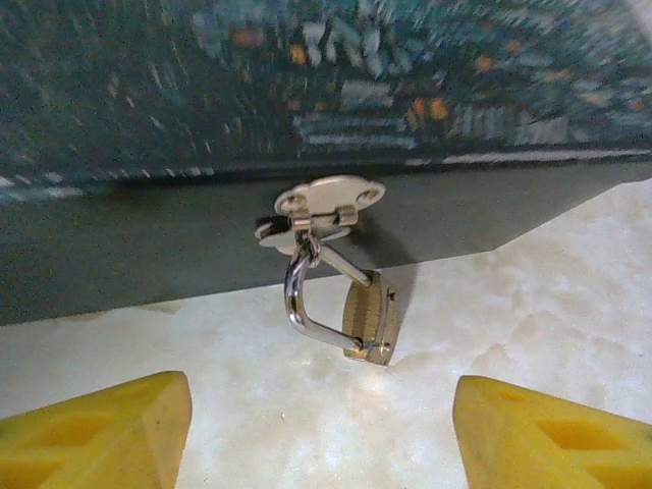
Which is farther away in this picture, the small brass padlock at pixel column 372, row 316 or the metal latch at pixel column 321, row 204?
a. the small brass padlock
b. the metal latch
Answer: a
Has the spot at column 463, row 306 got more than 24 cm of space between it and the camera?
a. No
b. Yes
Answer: a
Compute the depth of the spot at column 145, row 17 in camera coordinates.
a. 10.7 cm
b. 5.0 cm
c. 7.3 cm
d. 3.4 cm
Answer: c
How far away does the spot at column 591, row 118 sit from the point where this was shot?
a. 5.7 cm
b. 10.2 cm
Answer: b
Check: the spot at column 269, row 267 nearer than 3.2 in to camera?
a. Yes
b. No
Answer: b
